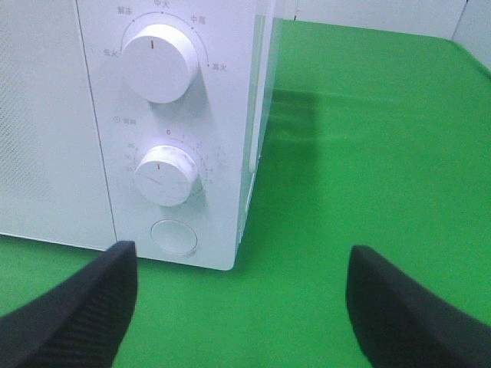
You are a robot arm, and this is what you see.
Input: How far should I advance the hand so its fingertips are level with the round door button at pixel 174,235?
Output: Approx. 14.9 centimetres.
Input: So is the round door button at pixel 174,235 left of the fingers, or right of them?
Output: Should be left.
